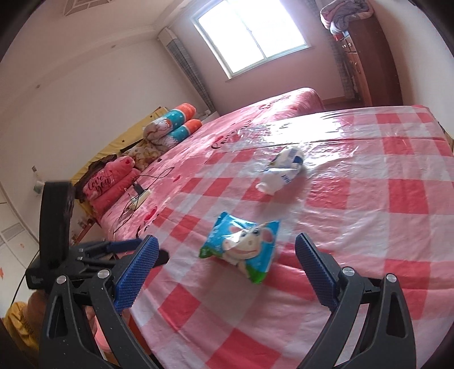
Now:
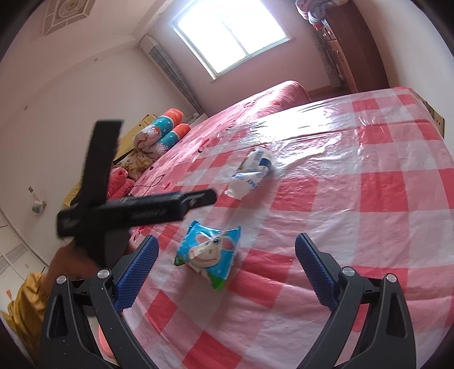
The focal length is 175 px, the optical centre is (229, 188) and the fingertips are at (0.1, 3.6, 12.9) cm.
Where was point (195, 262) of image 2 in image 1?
[231, 254]
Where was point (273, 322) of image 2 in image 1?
[314, 315]
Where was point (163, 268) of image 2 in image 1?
[182, 260]
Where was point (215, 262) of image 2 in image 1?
[255, 254]
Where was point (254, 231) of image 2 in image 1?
[289, 225]
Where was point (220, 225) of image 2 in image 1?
[251, 218]
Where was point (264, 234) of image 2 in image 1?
[301, 229]
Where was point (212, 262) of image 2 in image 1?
[252, 254]
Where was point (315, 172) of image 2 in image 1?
[346, 174]
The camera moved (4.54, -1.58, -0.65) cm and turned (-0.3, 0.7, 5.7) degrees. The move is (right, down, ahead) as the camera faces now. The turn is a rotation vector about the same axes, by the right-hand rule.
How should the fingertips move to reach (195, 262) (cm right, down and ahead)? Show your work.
In image 1: (231, 254)
Lens distortion: too large to triangulate
Depth by eye ≈ 18.2 cm
Right of the camera ≈ -3.8 cm
Down from the camera ≈ 8.4 cm
From the fingertips = (right, down, depth) - fingertips = (-3.8, 8.4, 18.2) - (0.1, 3.6, 12.9) = (-3.9, 4.8, 5.3) cm
Between the fingers? no
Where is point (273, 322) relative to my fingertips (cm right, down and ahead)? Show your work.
In image 1: (314, 315)
Lens distortion: too large to triangulate
Depth by eye ≈ 11.6 cm
Right of the camera ≈ 3.9 cm
Down from the camera ≈ 11.8 cm
From the fingertips = (right, down, depth) - fingertips = (3.9, 11.8, 11.6) - (0.1, 3.6, 12.9) = (3.8, 8.2, -1.3) cm
Between the fingers? no
